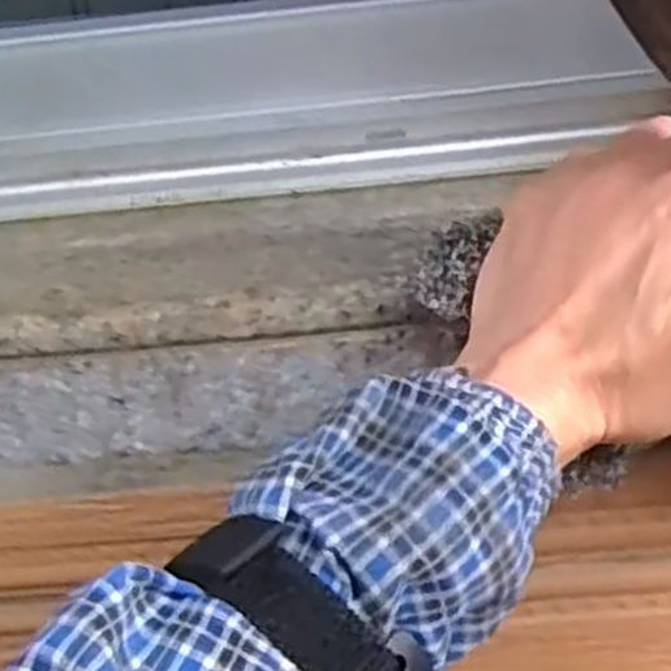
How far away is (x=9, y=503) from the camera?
0.38 metres

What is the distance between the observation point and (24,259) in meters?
0.41

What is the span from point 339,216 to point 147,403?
0.11m

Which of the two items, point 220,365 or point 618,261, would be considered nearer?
point 618,261

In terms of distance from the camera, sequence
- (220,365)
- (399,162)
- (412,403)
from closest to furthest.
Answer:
1. (412,403)
2. (220,365)
3. (399,162)

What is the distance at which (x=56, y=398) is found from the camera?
1.186 ft

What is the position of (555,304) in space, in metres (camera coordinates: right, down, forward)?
(0.065, -0.010, 0.301)

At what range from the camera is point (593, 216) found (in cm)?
30.2

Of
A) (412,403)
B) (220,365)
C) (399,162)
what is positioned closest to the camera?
(412,403)

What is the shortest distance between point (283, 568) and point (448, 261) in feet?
0.45

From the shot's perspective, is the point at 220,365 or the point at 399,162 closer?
the point at 220,365

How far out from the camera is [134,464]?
37.7 cm

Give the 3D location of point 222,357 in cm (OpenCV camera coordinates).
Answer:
(-4.2, 0.8, 35.9)

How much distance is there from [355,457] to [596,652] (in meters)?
0.20

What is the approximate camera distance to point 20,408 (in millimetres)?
364

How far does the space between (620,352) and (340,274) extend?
11.6 centimetres

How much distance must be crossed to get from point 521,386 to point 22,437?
0.19m

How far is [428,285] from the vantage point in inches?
13.25

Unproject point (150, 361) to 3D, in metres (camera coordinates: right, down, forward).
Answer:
(-0.068, 0.009, 0.356)

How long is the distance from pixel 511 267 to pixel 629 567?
0.477 ft

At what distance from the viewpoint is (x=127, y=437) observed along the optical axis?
37.1cm

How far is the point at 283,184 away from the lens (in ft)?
1.47
